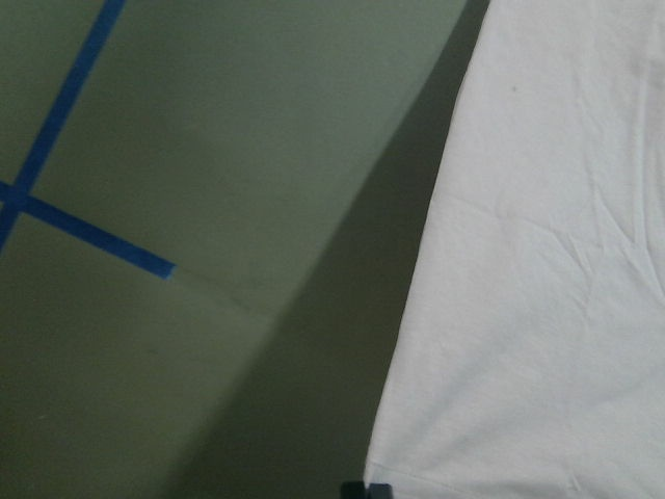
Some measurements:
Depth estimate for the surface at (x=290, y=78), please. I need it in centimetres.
26.7 centimetres.
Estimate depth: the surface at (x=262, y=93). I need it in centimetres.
26.6 centimetres.
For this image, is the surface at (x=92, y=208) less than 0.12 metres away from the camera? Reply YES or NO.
NO.
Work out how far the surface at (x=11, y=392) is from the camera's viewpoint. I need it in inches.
10.3 inches.
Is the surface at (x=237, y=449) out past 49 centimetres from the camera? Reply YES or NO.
NO.
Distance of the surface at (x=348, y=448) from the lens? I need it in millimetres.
269 millimetres.
